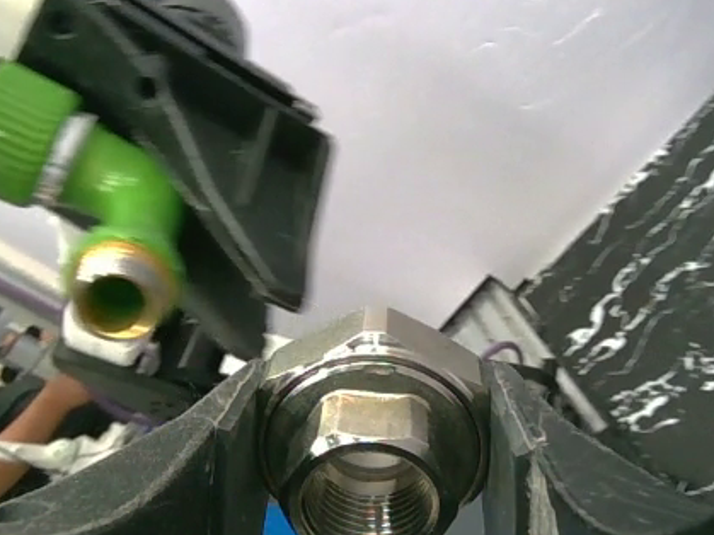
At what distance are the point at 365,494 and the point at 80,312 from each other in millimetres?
96

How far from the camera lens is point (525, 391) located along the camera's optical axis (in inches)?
4.81

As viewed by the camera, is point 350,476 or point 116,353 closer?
point 350,476

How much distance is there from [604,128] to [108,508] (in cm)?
82.2

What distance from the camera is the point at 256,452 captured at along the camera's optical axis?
0.422 ft

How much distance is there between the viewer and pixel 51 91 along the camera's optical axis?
0.216 meters

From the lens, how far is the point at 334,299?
86.0 centimetres

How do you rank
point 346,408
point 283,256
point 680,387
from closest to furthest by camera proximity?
point 346,408
point 283,256
point 680,387

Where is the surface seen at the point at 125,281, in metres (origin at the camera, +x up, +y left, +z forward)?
(-0.004, 0.056, 0.187)

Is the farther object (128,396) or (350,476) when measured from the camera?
(128,396)

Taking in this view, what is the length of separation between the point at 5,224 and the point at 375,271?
381 millimetres

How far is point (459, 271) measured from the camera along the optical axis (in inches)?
34.29

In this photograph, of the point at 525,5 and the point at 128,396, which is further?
the point at 525,5

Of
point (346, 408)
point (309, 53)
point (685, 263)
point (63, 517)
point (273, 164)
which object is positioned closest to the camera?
point (63, 517)

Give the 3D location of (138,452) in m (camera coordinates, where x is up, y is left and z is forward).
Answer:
(-0.024, 0.028, 0.098)

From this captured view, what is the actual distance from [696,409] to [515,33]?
414 mm

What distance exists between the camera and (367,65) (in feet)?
2.435

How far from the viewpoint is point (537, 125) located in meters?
0.801

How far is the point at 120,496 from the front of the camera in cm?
8.1

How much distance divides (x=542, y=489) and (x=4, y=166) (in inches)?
7.19

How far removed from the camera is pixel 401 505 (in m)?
0.120

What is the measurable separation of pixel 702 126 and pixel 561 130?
147 mm

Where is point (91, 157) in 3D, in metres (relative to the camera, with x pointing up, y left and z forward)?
(0.032, 0.076, 0.221)
